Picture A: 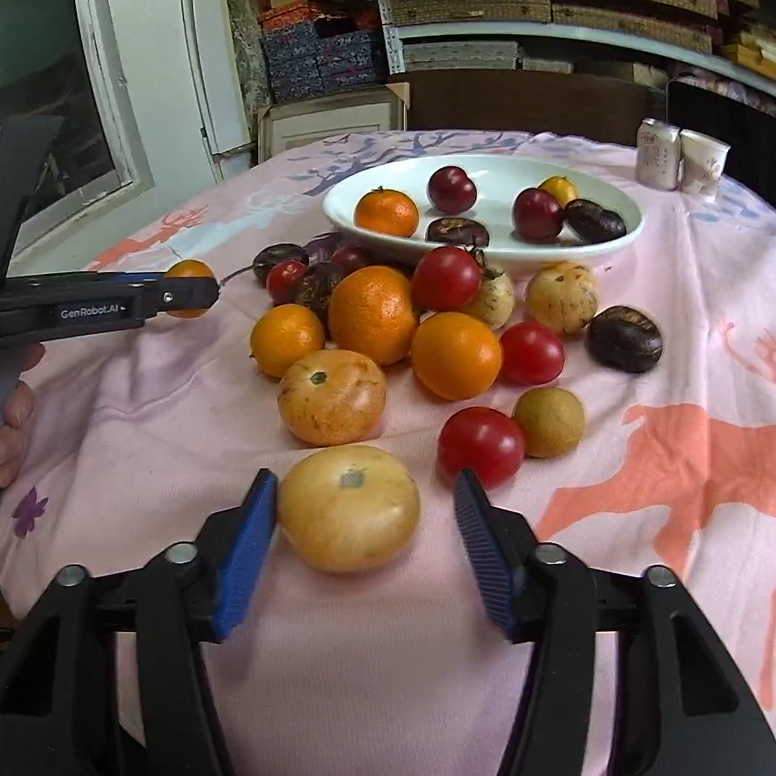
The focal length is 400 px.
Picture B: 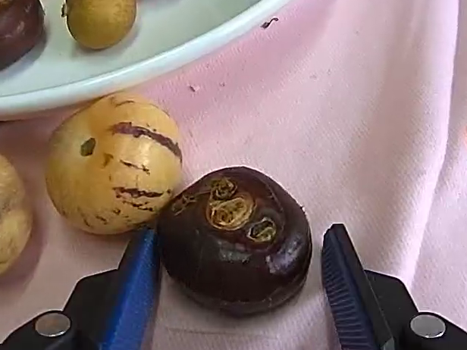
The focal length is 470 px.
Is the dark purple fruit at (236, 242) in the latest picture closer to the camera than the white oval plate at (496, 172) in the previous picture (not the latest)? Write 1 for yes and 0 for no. 1
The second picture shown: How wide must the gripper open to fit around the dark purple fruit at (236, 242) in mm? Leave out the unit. 37
